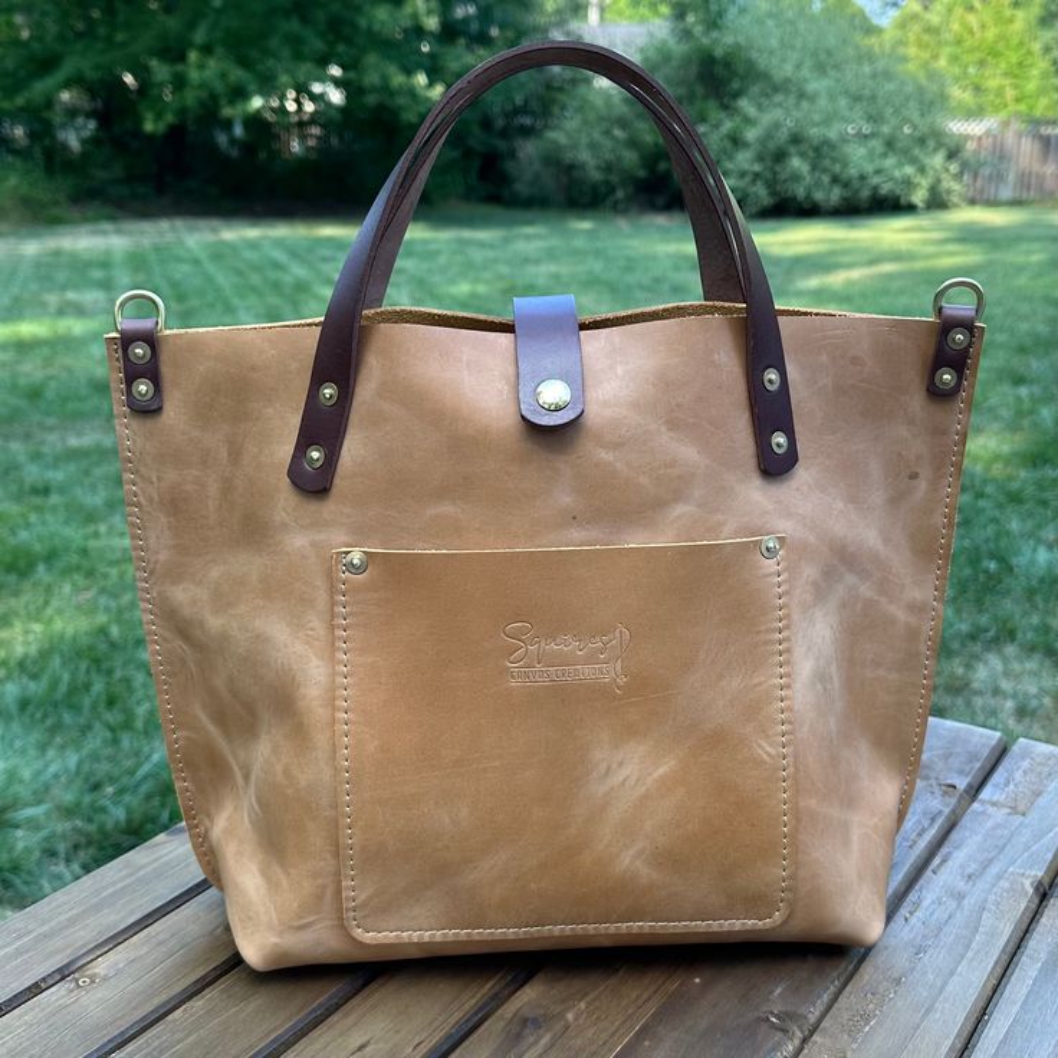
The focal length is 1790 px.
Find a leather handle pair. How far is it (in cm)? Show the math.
Location: (404, 197)
Edges: (331, 296), (745, 227)
Size in the image = √((745 - 331)² + (296 - 227)²) = 420 px
Physical size ≈ 17.8 cm
Distance = focal length × physical size / size in the image = 1790 × 17.8 / 420 = 75.9 cm
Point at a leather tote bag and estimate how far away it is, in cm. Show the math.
Location: (545, 595)
Edges: (150, 638), (948, 552)
Size in the image = √((948 - 150)² + (638 - 552)²) = 803 px
Physical size ≈ 33.8 cm
Distance = focal length × physical size / size in the image = 1790 × 33.8 / 803 = 75.3 cm
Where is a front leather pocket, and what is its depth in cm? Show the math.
Location: (562, 739)
Edges: (338, 752), (791, 730)
Size in the image = √((791 - 338)² + (752 - 730)²) = 454 px
Physical size ≈ 19.0 cm
Distance = focal length × physical size / size in the image = 1790 × 19.0 / 454 = 74.9 cm
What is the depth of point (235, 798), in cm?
78.0
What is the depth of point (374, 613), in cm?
74.3
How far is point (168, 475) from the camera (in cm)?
75.4
